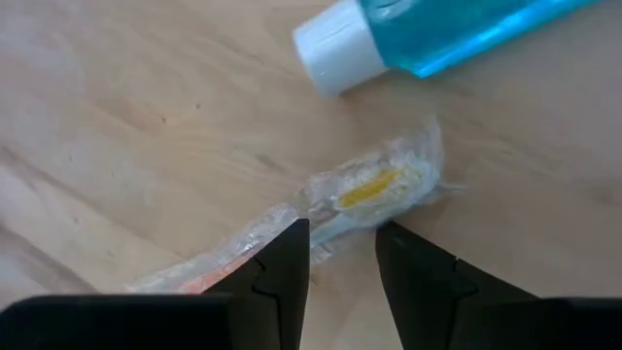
The teal tube @ <438, 35>, relative to the gripper: left side or right side? right
Compute the x-y correction (end-effector frame, no approach) needed to point the gripper at the wrapped toothbrush @ <374, 185>. (in metres) 0.009 to the right / 0.018 up
How far does the camera sit from the wrapped toothbrush @ <374, 185> (metres)? 0.100
